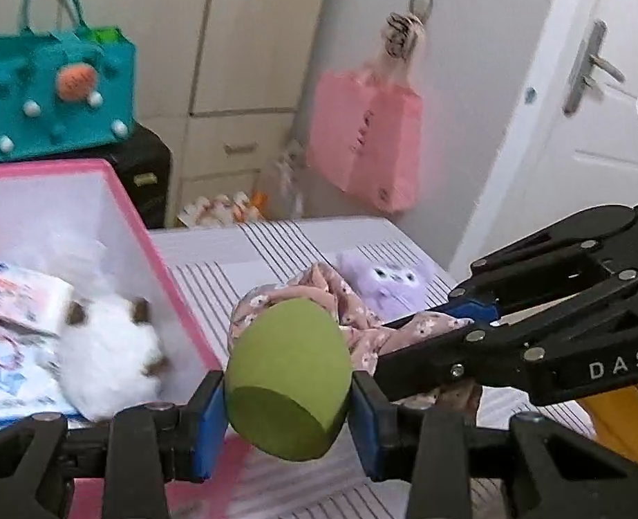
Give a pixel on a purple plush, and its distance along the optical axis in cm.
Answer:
(388,278), 49.8 cm

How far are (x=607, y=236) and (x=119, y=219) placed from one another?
319 mm

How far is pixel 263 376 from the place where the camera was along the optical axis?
0.433 ft

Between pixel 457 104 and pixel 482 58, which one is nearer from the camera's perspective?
pixel 482 58

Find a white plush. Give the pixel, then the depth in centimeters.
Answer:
(112, 351), 29.2 centimeters

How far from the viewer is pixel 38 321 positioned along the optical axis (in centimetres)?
32.9

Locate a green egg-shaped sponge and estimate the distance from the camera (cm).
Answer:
(286,382), 13.1 cm

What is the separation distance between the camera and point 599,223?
21.6 centimetres

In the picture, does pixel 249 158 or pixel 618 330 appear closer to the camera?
pixel 618 330

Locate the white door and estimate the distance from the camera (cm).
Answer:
[623, 64], 98.6 cm

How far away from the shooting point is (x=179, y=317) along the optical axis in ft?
0.937

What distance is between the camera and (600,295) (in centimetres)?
16.2

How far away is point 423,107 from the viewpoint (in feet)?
3.477

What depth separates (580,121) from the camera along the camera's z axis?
3.349 feet

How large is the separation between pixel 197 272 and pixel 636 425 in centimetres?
157.1

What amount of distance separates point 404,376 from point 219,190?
1.295 metres

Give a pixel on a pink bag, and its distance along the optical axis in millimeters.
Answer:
(364, 140), 1129 millimeters

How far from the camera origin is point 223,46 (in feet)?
3.752

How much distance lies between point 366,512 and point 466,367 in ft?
0.670

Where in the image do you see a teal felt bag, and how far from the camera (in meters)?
[57,95], 0.775 meters

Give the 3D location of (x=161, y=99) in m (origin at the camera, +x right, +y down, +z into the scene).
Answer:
(-0.363, -0.373, 1.125)

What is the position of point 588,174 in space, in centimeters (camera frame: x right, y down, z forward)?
(68.0, -21.2, 116.1)

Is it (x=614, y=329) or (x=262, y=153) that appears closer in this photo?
(x=614, y=329)
